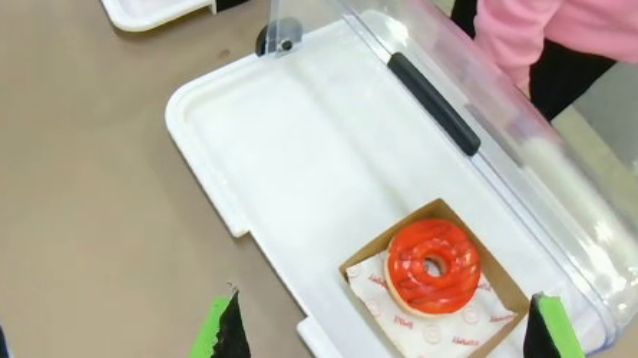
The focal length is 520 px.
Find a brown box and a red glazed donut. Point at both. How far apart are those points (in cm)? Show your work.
Brown box: pixel (506, 288), depth ≈ 48.4 cm
Red glazed donut: pixel (439, 242), depth ≈ 47.9 cm
Difference in the image plane ≈ 8.3 cm
Depth difference = 48.4 - 47.9 = 0.5 cm
Straight-line distance = √(difference in the image plane² + depth difference²) = √(8.3² + 0.5²) = 8.3 cm
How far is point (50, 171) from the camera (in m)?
0.479
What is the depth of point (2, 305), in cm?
40.2
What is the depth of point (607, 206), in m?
0.372
